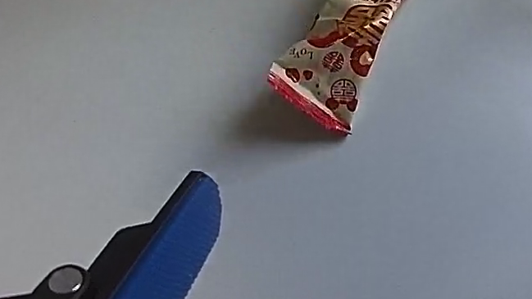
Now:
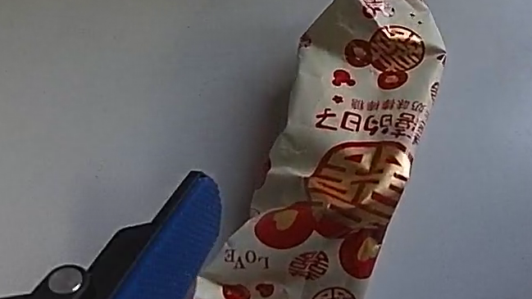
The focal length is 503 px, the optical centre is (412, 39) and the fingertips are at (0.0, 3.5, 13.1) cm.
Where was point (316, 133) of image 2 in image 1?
[345, 0]
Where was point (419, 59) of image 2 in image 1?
out of view
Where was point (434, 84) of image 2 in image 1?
out of view
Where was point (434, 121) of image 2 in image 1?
[411, 3]
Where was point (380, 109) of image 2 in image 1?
out of view
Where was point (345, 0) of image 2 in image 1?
out of view
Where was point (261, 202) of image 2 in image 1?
[312, 32]
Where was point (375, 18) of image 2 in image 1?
out of view
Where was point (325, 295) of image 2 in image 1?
[339, 83]
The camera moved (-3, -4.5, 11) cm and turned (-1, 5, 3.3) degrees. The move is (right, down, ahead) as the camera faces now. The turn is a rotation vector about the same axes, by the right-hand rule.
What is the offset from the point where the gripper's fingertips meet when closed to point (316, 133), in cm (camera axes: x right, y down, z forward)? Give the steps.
In image 1: (345, 0)
Lens distortion: small
With the camera's turn undone = (345, 0) rotated by (1, -5, -3.3) degrees = (297, -4)
Disparity in y = -4 - 133 = -137 px
Pixels from centre = -4 - 39 = -43 px
Depth = (focal length * move down - pixels from centre * move ahead) / disparity = (503 * (-4.5) - (-43) * 11) / (-137) = (-2263.5 - (-473)) / (-137) = -1790.5 / (-137) = 13.1 cm
Right of the camera = (x - centre x) * depth / focal length = (316 - 412) * 13.1 / 503 = -2.5 cm
Down from the camera = (y - centre y) * depth / focal length = (133 - 39) * 13.1 / 503 = 2.4 cm
Offset = (right, down, depth) - fingertips = (-2.5, 2.4, 13.1) - (0.0, 3.5, 13.1) = (-2.5, -1.1, 0.0) cm
Between the fingers? maybe
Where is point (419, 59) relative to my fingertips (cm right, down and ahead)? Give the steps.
In image 1: out of view, so can't triangulate
Depth: about 14.8 cm
Right of the camera = (x - centre x) * depth / focal length = (419 - 412) * 14.8 / 503 = 0.2 cm
Down from the camera = (y - centre y) * depth / focal length = (59 - 39) * 14.8 / 503 = 0.6 cm
Offset = (right, down, depth) - fingertips = (0.2, 0.6, 14.8) - (0.0, 3.5, 13.1) = (0.2, -2.9, 1.7) cm
Between the fingers? no
